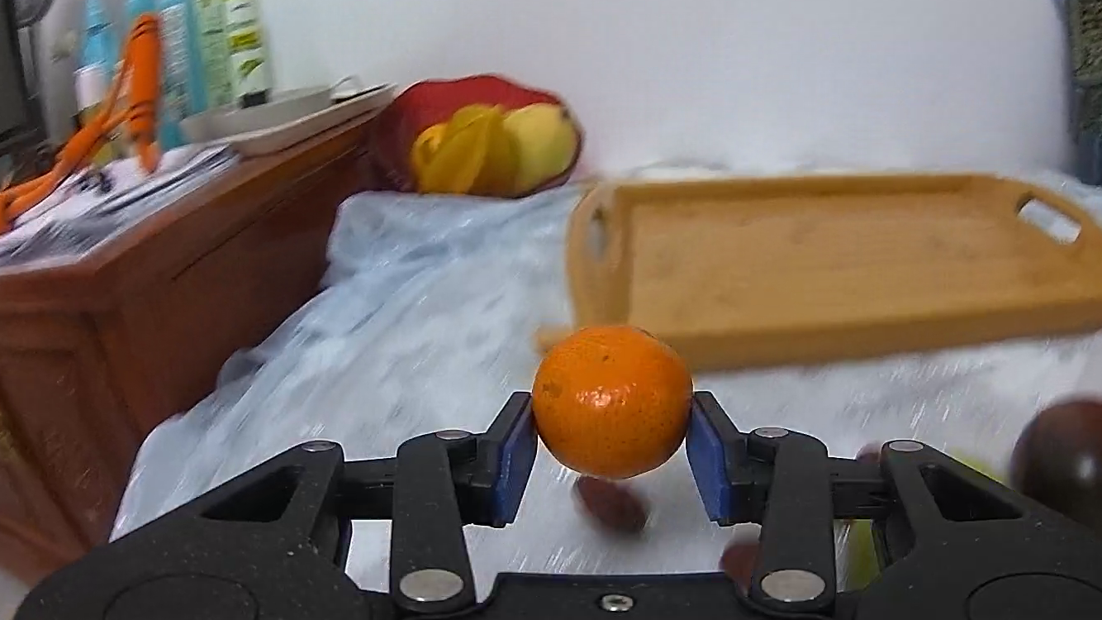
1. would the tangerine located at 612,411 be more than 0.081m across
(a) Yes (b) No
(b) No
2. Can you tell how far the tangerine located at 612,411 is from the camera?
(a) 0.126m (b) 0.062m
(a) 0.126m
